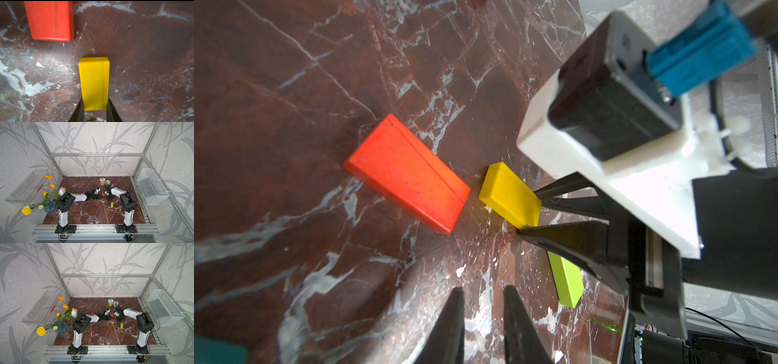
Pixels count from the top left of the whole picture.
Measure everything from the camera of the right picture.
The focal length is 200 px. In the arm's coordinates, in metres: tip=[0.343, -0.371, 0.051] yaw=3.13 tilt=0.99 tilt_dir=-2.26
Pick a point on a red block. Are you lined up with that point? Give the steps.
Red block: pixel (406, 171)
Going straight down, the gripper lands at: (440, 284)
Offset right in the image: about -0.034 m
Offset up in the image: about 0.055 m
Image right, in the arm's axes = (cos(yaw), sin(yaw)) = (cos(3.13), sin(3.13)) = (-1.000, 0.012)
Image up, in the arm's axes = (-sin(yaw), cos(yaw)) = (-0.012, -1.000)
Move = offset right * image right + offset up * image up = -0.034 * (-1.000, 0.012) + 0.055 * (-0.012, -1.000) = (0.033, -0.055) m
Goal = tip + move = (0.343, -0.371) + (0.033, -0.055) = (0.376, -0.426) m
Distance to move = sqrt(0.033^2 + (-0.055)^2) = 0.064 m
Lined up (within 0.02 m)? 0.064 >= 0.02, so no
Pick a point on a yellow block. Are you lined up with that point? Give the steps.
Yellow block: pixel (510, 196)
Going straight down, the gripper lands at: (440, 284)
Offset right in the image: about 0.046 m
Offset up in the image: about 0.053 m
Image right, in the arm's axes = (cos(yaw), sin(yaw)) = (cos(3.13), sin(3.13)) = (-1.000, 0.012)
Image up, in the arm's axes = (-sin(yaw), cos(yaw)) = (-0.012, -1.000)
Move = offset right * image right + offset up * image up = 0.046 * (-1.000, 0.012) + 0.053 * (-0.012, -1.000) = (-0.047, -0.052) m
Goal = tip + move = (0.343, -0.371) + (-0.047, -0.052) = (0.296, -0.423) m
Distance to move = sqrt((-0.047)^2 + (-0.052)^2) = 0.070 m
Lined up (within 0.02 m)? 0.070 >= 0.02, so no
